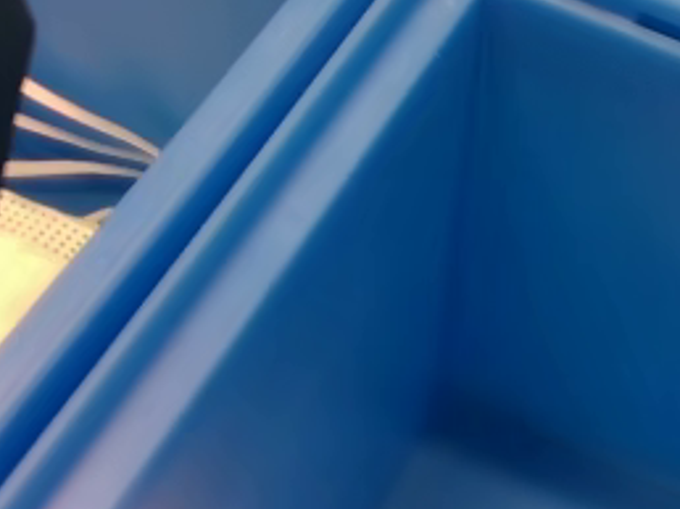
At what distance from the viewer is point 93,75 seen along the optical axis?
330 millimetres

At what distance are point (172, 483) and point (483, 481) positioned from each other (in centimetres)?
13.4

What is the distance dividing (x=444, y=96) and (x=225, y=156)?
0.050 m

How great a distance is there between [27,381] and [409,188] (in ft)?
0.270

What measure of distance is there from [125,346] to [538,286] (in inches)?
4.74

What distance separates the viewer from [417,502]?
328 mm

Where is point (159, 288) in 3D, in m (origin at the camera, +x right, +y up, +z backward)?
(-0.022, -0.004, -0.205)

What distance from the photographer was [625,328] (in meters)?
0.298

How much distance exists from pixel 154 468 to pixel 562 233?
0.112 m

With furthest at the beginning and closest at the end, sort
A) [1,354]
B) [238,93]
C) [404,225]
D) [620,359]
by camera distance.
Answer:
1. [620,359]
2. [404,225]
3. [238,93]
4. [1,354]

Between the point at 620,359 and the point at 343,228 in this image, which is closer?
the point at 343,228

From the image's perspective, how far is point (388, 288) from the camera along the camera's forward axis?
0.880ft

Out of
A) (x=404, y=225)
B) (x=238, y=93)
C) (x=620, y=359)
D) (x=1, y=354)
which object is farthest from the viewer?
(x=620, y=359)

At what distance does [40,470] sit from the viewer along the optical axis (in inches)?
7.51

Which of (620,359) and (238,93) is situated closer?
(238,93)

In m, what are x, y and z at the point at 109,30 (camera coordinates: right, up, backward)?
(-0.044, 0.043, -0.318)

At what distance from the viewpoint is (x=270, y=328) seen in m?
0.217

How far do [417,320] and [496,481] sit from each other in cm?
5.1

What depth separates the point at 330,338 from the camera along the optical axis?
0.808 feet

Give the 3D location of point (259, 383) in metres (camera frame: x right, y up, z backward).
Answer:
(-0.011, -0.017, -0.224)

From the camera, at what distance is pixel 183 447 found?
0.204 meters

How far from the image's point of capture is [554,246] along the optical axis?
0.292 m

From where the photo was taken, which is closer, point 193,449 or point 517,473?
point 193,449
